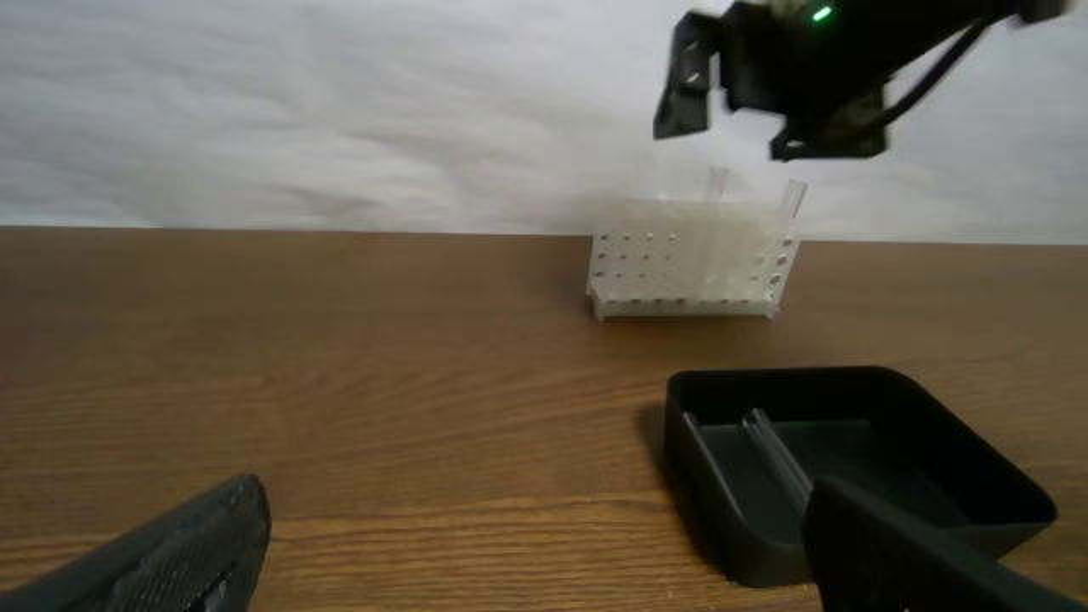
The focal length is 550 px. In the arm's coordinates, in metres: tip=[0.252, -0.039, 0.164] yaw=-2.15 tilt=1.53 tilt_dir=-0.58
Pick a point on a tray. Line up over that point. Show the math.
Tray: pixel (850, 459)
Going straight down, the gripper lands: below the picture
Gap right in the picture ≈ 0.222 m
Gap up in the picture ≈ 0.209 m
Picture right, in the arm's axes = (cos(yaw), sin(yaw)) = (cos(-2.15), sin(-2.15)) = (-0.547, -0.837)
Picture up, in the arm's axes = (-sin(yaw), cos(yaw)) = (0.837, -0.547)
Move = gap right · picture right + gap up · picture up = 0.222 · (-0.547, -0.837) + 0.209 · (0.837, -0.547) = (0.053, -0.300) m
New position = tip + move = (0.252, -0.039) + (0.053, -0.300) = (0.305, -0.339) m
Distance to move = √(0.053² + (-0.300)²) = 0.305 m
Lined up already (within 0.02 m)? 0.305 ≥ 0.02, so no
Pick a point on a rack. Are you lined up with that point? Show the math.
Rack: pixel (696, 271)
Going straight down, the gripper lands: below the picture
Gap right in the picture ≈ 0.146 m
Gap up in the picture ≈ 0.382 m
Picture right, in the arm's axes = (cos(yaw), sin(yaw)) = (cos(-2.15), sin(-2.15)) = (-0.547, -0.837)
Picture up, in the arm's axes = (-sin(yaw), cos(yaw)) = (0.837, -0.547)
Move = gap right · picture right + gap up · picture up = 0.146 · (-0.547, -0.837) + 0.382 · (0.837, -0.547) = (0.240, -0.331) m
New position = tip + move = (0.252, -0.039) + (0.240, -0.331) = (0.492, -0.370) m
Distance to move = √(0.240² + (-0.331)²) = 0.409 m
Lined up (within 0.02 m)? 0.409 ≥ 0.02, so no
